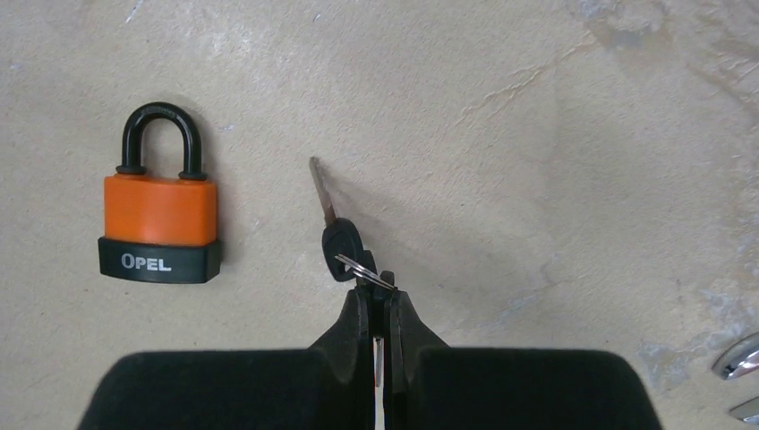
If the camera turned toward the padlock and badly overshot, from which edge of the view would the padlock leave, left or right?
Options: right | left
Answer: right
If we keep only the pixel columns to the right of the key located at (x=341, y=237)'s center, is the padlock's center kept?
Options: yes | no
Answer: no
